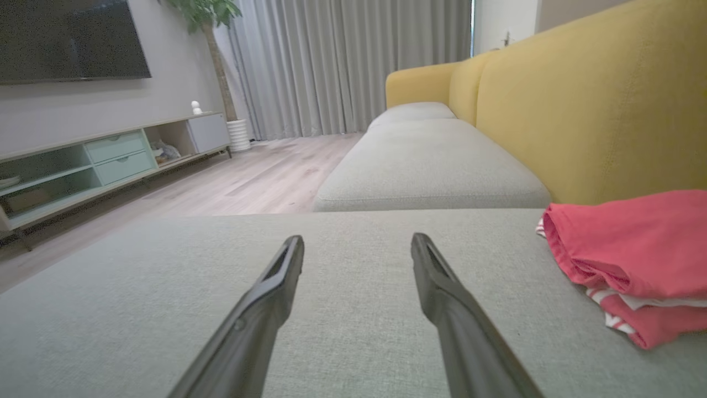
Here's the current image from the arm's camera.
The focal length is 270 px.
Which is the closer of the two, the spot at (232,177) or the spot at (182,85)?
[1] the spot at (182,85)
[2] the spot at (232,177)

[2]

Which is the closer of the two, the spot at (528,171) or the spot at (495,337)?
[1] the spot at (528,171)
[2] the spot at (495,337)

[2]

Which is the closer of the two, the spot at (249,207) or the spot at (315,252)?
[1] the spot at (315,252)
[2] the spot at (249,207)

[1]

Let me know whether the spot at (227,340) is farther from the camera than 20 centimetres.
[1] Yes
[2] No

[2]

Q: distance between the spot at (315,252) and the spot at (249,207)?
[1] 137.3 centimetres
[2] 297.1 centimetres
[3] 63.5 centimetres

[1]

